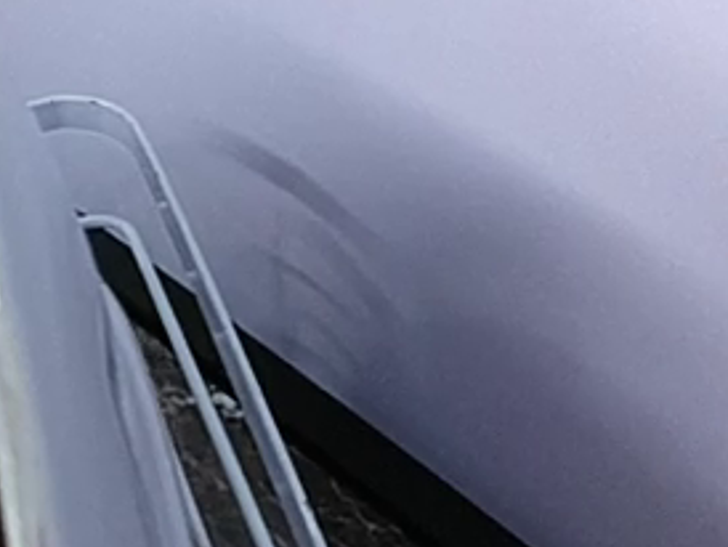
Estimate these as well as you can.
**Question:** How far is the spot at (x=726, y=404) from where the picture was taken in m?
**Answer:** 0.223m

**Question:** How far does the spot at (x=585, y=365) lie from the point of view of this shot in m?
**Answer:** 0.249m

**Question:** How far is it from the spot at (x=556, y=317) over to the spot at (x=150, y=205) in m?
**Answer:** 0.161m

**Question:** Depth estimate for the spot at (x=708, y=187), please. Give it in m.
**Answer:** 0.199m

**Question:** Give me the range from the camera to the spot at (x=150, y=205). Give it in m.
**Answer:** 0.332m

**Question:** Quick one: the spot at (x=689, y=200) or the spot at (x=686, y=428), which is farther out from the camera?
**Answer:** the spot at (x=686, y=428)

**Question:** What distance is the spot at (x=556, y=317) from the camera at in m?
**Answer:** 0.248m

